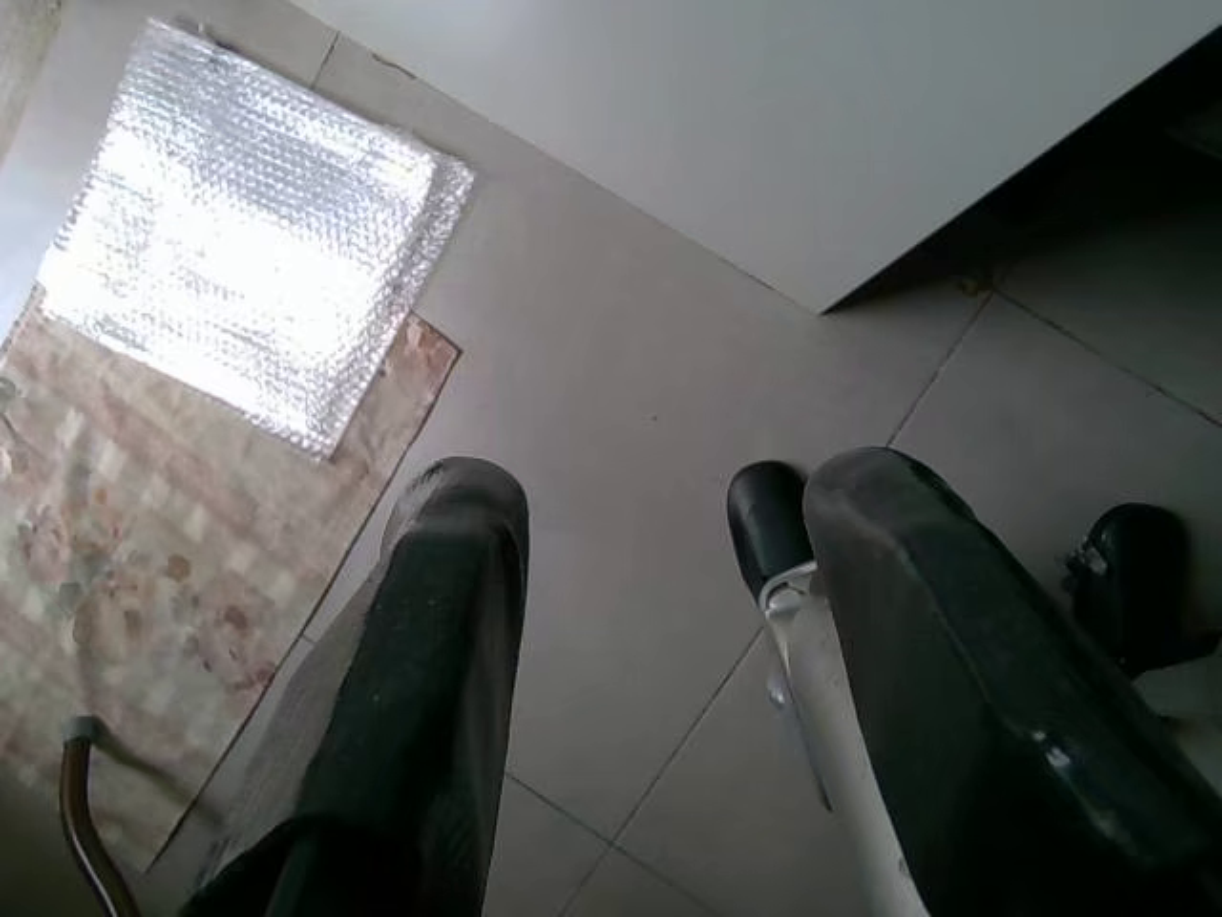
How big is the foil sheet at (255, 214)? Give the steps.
Physical span ≈ 28.6 cm
Edge pixels: (175, 376), (315, 96)
Span in pixels = √((315 - 175)² + (376 - 96)²) = 313 px
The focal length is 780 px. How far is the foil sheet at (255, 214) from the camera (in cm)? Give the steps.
Depth = focal length × physical span / span in pixels = 780 × 28.6 / 313 = 71.3 cm
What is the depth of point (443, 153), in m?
0.67
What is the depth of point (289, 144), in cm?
67.9
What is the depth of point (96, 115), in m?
0.71
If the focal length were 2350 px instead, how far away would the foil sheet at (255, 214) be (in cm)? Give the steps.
Depth = focal length × physical span / span in pixels = 2350 × 28.6 / 313 = 214.7 cm
